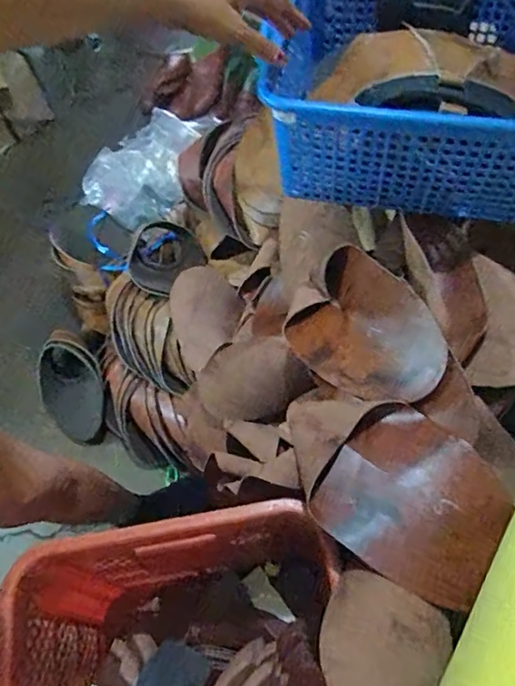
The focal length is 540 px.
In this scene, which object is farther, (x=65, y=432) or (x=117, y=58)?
(x=117, y=58)

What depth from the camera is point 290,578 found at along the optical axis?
29.89 inches

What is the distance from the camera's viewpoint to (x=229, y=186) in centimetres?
102.1

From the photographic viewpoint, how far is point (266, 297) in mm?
893

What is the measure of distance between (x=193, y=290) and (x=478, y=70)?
0.59 metres

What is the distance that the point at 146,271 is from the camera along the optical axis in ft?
3.92

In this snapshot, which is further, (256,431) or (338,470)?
(256,431)

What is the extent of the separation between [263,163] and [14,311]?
77.1 centimetres

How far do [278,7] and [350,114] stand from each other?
12.1 cm

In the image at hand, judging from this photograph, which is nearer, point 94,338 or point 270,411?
point 270,411

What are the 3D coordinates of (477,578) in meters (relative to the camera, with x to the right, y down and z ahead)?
(0.200, 0.214, 0.487)

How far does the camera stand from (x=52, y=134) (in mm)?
1774

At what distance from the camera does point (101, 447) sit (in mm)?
1265

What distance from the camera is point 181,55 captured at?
172.6 cm

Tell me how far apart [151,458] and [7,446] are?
525 millimetres

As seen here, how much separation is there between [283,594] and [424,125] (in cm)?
62.6

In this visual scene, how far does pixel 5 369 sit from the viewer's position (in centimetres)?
129.1

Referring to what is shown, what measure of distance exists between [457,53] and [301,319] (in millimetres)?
379

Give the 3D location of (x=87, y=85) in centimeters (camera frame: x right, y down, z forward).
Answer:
(-57.0, -86.6, 179.6)

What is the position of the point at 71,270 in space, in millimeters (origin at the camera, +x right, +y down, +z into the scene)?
(-428, -167, 1232)

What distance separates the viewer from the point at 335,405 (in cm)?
58.2

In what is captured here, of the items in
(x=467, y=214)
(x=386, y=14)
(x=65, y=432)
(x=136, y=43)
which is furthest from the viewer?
(x=136, y=43)

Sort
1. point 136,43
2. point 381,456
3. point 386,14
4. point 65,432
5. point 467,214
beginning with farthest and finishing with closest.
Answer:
1. point 136,43
2. point 65,432
3. point 386,14
4. point 467,214
5. point 381,456
